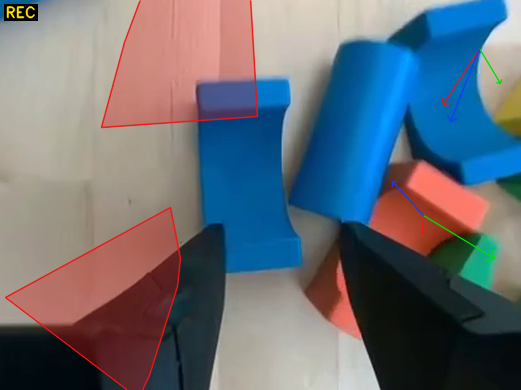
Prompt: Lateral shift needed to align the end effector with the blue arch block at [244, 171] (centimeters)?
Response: left 0.8 cm

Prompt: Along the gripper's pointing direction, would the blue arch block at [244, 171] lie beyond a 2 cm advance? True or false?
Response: true

